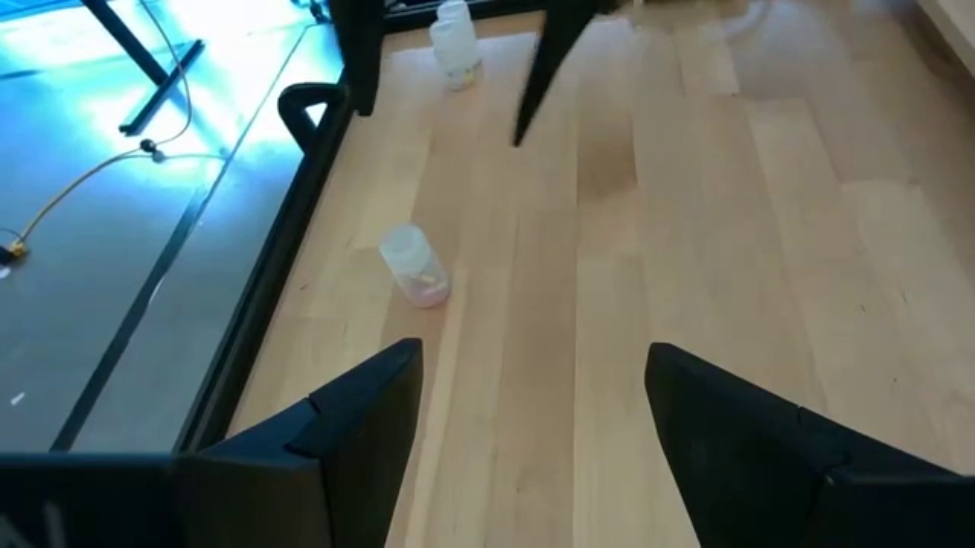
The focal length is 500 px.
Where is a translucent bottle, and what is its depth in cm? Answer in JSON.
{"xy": [412, 259], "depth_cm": 32.9}
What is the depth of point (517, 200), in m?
0.416
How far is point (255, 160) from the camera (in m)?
2.088
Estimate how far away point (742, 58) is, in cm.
45.8
